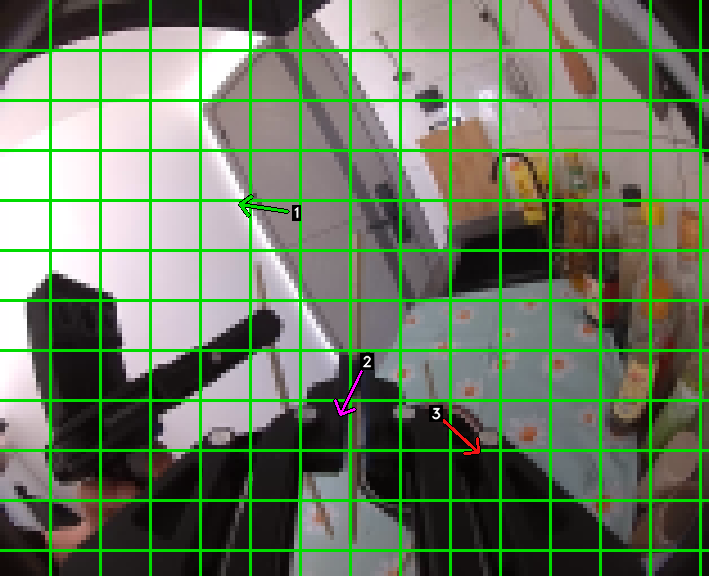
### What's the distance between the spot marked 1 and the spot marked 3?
1727 millimeters.

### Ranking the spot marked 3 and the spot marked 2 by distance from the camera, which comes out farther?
The spot marked 2.

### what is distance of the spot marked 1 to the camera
1513 millimeters.

